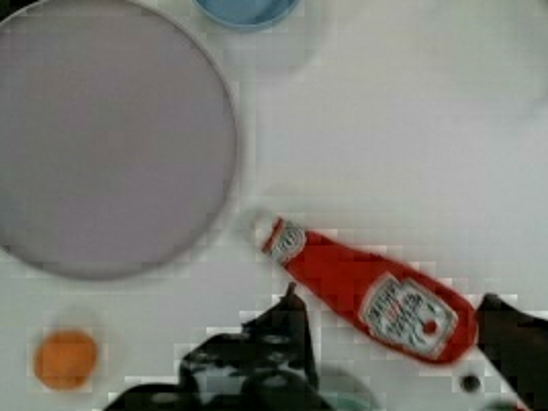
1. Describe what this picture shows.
A red ketchup bottle lies on a pale surface near black gripper fingers, with a large round grey plate-like object, a small orange round object and part of a blue round item also in view.
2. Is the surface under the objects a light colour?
Yes, the surface is white or pale grey.
3. i need the depth for the spot at pixel x=446, y=144
about 56.7 centimeters
